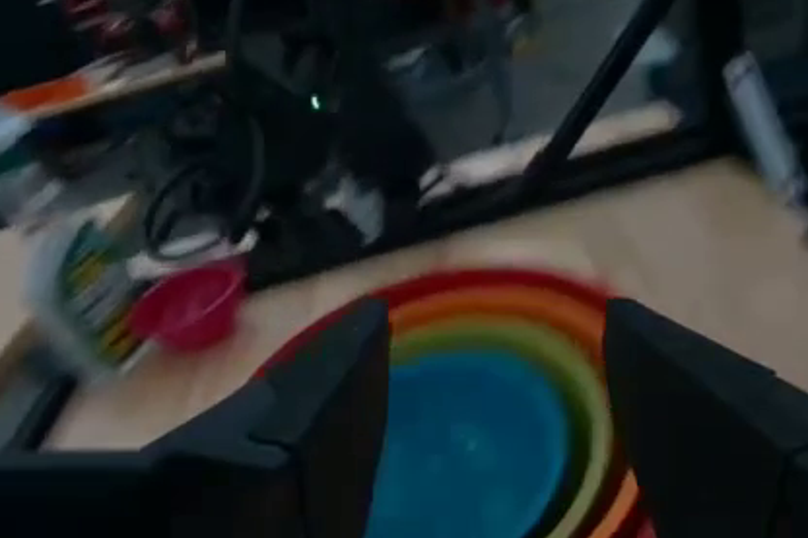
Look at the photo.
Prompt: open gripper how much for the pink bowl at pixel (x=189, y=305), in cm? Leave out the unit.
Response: 11.1

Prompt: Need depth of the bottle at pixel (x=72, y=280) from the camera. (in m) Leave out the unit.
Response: 0.587

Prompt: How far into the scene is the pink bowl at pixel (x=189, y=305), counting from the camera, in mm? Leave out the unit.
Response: 659

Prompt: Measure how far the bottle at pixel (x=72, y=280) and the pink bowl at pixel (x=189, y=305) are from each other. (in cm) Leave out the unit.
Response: 11.3

